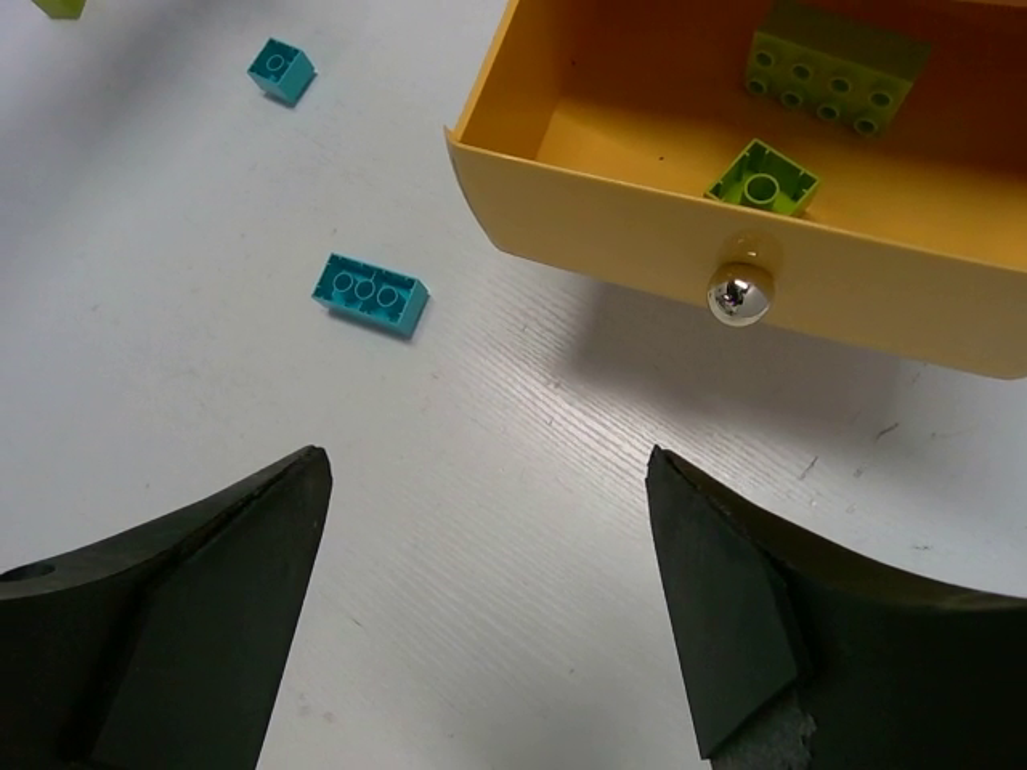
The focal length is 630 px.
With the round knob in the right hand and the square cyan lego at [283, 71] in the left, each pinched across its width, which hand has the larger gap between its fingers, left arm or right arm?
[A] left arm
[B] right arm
[A] left arm

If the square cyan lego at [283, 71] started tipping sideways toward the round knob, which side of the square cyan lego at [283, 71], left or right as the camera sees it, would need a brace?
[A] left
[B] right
[B] right

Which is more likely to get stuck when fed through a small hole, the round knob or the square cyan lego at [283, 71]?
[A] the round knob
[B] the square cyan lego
[B] the square cyan lego

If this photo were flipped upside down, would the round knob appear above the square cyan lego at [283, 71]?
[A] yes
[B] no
[A] yes

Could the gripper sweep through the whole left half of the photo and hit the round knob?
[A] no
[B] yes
[A] no

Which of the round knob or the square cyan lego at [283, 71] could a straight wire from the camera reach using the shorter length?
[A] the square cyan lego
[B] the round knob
[B] the round knob

